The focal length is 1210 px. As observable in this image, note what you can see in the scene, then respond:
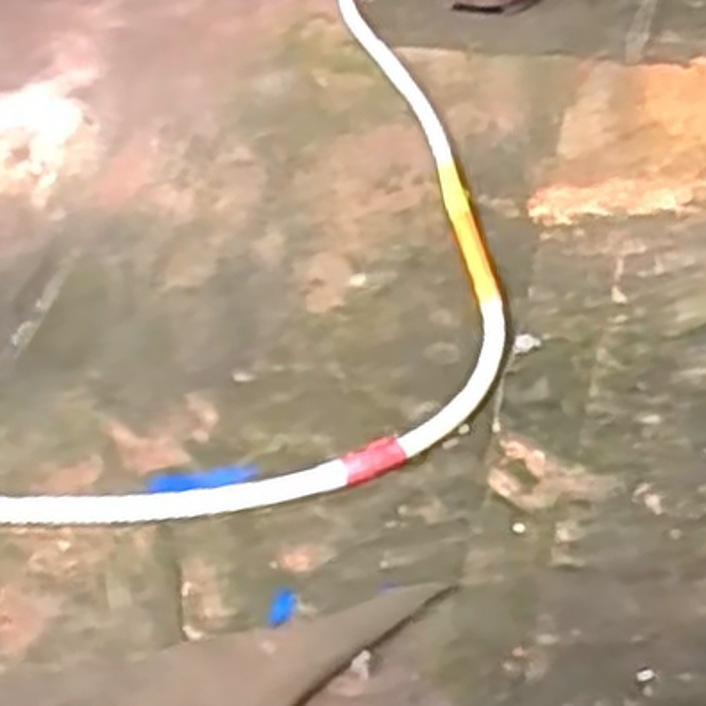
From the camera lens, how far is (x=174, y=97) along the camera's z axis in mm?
1477

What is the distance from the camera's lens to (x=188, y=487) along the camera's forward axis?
3.506 feet

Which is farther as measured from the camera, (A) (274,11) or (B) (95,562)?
(A) (274,11)

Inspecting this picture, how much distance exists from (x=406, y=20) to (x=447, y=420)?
0.660 m

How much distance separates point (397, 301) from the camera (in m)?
1.237

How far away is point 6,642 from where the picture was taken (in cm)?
97.4

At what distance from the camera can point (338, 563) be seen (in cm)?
99.7

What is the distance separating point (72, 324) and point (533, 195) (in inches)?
20.23

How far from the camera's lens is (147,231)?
1385 mm

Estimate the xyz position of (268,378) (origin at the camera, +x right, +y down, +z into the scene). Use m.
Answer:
(-0.083, 0.024, 1.190)

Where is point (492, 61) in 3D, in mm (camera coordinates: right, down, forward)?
(168, -351, 1457)

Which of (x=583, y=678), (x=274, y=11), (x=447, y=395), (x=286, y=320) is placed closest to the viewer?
(x=583, y=678)

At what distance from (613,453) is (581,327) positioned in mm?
172

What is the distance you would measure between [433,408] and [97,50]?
0.732m

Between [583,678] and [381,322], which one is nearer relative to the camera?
[583,678]

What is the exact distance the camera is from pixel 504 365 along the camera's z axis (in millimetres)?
1149

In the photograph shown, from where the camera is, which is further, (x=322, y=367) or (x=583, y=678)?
(x=322, y=367)

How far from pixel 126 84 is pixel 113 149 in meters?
0.099

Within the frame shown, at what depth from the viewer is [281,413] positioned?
3.779 feet

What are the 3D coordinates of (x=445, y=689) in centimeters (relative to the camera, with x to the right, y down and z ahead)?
(6.7, 24.4, 89.3)

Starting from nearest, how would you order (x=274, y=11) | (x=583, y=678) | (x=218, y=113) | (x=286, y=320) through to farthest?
(x=583, y=678) < (x=286, y=320) < (x=218, y=113) < (x=274, y=11)

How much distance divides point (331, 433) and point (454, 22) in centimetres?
65.9

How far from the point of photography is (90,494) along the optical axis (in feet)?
3.562
